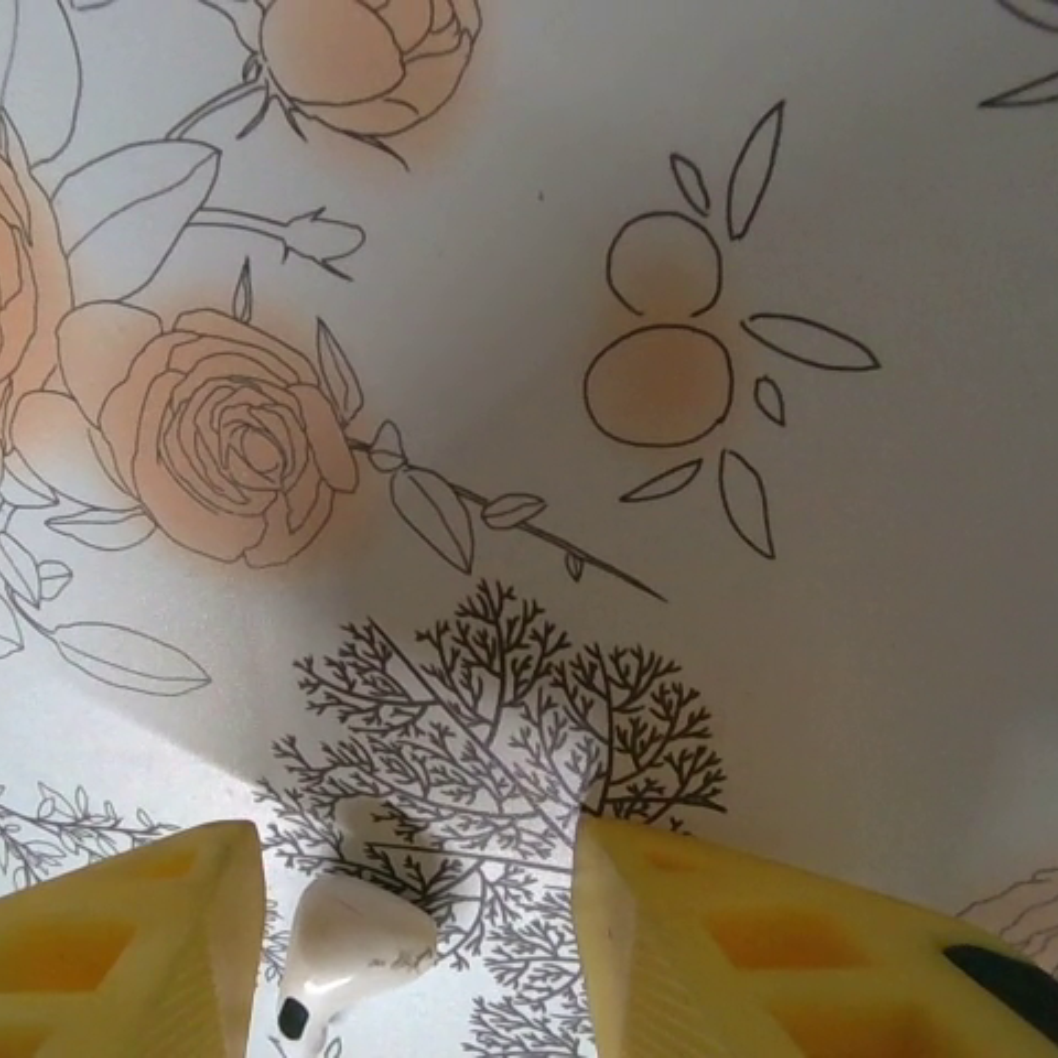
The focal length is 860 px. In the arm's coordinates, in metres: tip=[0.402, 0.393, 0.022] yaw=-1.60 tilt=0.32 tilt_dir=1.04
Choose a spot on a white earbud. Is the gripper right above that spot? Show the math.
White earbud: pixel (364, 942)
Spot straight below the gripper: (428, 831)
Gap right in the picture ≈ -0.005 m
Gap up in the picture ≈ -0.008 m
Picture right, in the arm's axes = (cos(yaw), sin(yaw)) = (cos(-1.60), sin(-1.60)) = (-0.029, -1.000)
Picture up, in the arm's axes = (-sin(yaw), cos(yaw)) = (1.000, -0.029)
Move = gap right * picture right + gap up * picture up = -0.005 * (-0.029, -1.000) + (-0.008) * (1.000, -0.029) = (-0.008, 0.005) m
New position = tip + move = (0.402, 0.393) + (-0.008, 0.005) = (0.394, 0.398) m
Distance to move = sqrt((-0.008)^2 + 0.005^2) = 0.009 m
Lined up (within 0.02 m)? 0.009 < 0.02, so yes
